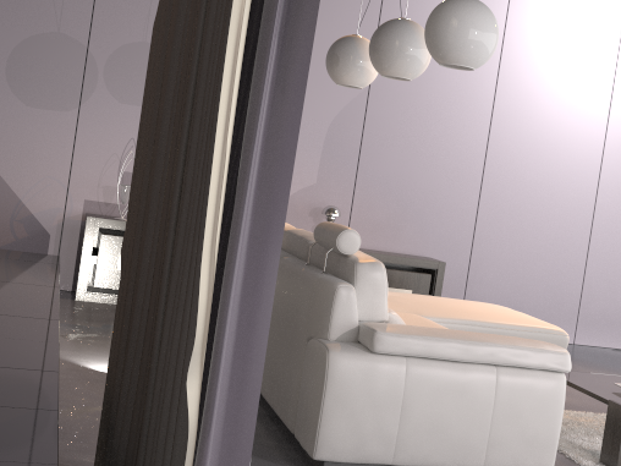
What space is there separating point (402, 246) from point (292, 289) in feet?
12.8

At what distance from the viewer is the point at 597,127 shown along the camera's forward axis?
8461 millimetres

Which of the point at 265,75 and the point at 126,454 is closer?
the point at 265,75

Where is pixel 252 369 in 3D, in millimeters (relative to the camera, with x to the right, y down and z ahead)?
(-110, 265, 2126)

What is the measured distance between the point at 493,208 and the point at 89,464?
525cm

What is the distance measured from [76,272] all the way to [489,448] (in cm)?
445

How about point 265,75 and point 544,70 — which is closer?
point 265,75

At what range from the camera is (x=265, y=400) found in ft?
16.2

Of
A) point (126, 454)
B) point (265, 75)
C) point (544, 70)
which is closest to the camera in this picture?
point (265, 75)

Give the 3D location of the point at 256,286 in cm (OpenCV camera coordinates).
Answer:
(-10, 10, 211)

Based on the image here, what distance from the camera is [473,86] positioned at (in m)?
8.21

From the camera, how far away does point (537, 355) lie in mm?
3908

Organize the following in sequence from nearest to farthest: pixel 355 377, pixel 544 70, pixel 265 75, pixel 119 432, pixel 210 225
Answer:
1. pixel 210 225
2. pixel 265 75
3. pixel 119 432
4. pixel 355 377
5. pixel 544 70

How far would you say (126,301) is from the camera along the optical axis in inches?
121

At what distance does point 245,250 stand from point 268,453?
6.82 feet

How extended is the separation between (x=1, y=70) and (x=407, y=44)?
11.4 feet

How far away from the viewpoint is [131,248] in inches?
129

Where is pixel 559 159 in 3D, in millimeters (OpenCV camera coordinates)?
(1966, -582, 8418)

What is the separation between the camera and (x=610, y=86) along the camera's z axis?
8.46 meters

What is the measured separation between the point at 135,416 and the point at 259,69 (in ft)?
3.00

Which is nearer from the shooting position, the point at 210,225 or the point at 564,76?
the point at 210,225

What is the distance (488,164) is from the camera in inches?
326

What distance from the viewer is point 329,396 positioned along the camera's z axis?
3.75 metres
